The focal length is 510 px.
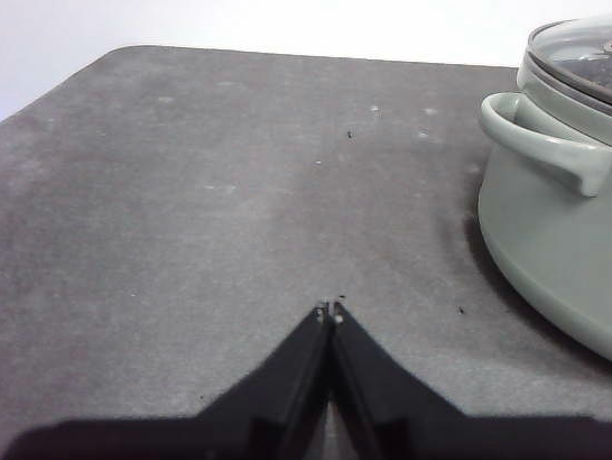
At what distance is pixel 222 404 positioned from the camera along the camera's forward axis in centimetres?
8.4

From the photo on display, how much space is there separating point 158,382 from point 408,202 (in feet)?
0.77

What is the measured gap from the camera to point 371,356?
10.0 centimetres

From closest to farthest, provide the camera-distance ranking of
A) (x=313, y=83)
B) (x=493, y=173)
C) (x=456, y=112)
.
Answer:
(x=493, y=173), (x=456, y=112), (x=313, y=83)

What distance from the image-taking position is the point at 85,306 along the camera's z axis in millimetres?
305

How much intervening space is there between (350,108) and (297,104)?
0.06 metres

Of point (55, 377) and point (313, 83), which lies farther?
point (313, 83)

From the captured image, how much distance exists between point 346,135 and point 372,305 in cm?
25.0

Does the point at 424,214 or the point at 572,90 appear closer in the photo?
the point at 572,90

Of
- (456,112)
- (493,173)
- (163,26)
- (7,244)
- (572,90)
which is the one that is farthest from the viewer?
(163,26)

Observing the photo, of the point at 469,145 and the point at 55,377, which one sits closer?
the point at 55,377

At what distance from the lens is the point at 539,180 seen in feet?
0.84

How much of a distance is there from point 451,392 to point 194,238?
200 mm

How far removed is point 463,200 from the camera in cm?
41.2

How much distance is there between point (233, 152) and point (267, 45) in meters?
0.34

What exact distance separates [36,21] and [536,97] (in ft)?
2.40

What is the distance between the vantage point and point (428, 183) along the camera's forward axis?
43.3 cm

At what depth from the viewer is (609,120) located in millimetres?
218

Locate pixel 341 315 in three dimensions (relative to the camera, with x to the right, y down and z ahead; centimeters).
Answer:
(0.9, 2.1, 12.4)

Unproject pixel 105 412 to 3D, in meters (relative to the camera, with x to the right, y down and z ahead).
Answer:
(-0.094, 0.086, 0.248)

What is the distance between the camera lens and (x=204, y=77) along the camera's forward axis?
64.9 cm

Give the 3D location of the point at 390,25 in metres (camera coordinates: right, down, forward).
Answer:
(0.122, -0.296, 0.725)

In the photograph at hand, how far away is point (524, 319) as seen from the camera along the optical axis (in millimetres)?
300
